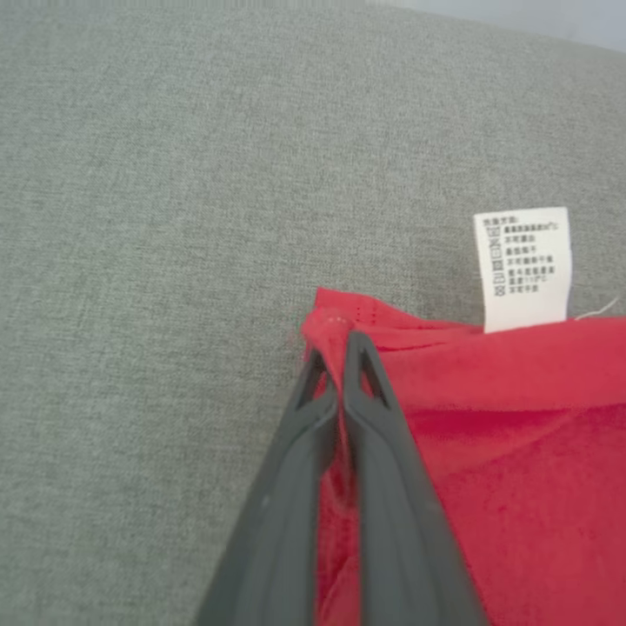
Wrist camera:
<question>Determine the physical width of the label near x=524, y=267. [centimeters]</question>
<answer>2.4 centimeters</answer>
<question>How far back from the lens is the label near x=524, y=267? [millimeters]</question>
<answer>112 millimeters</answer>
